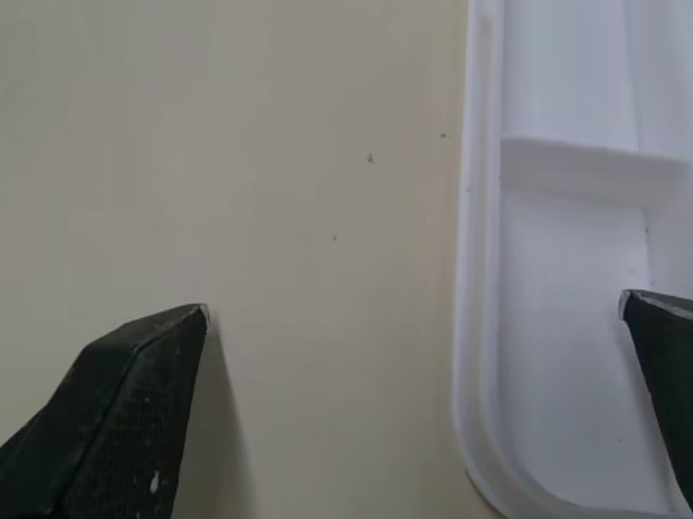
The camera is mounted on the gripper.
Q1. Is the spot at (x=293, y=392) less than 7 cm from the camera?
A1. No

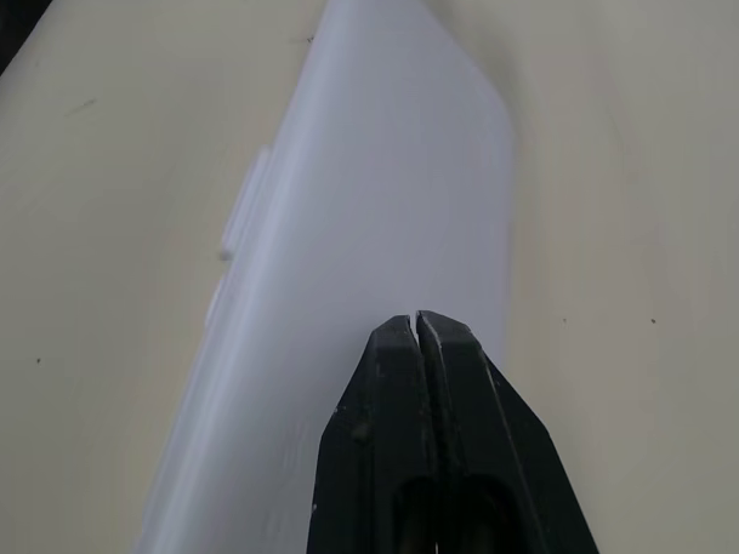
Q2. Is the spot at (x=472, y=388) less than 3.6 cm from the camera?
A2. No

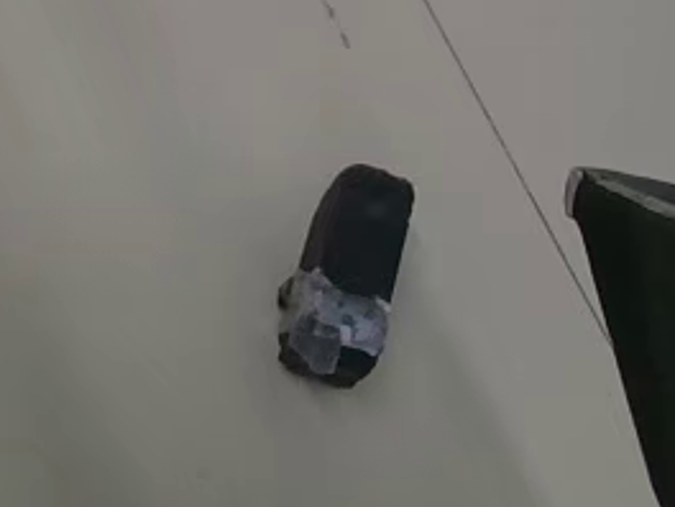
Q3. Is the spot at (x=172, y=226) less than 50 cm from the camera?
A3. Yes

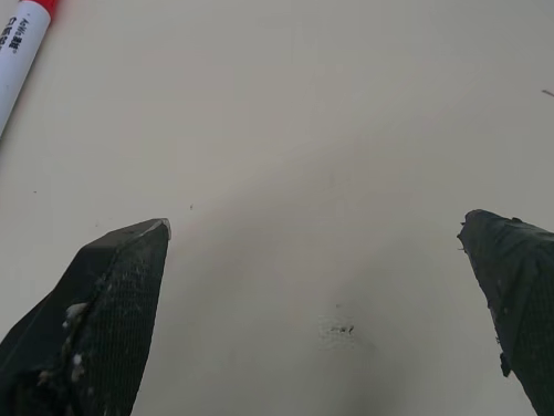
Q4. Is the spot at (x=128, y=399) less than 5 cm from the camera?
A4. No

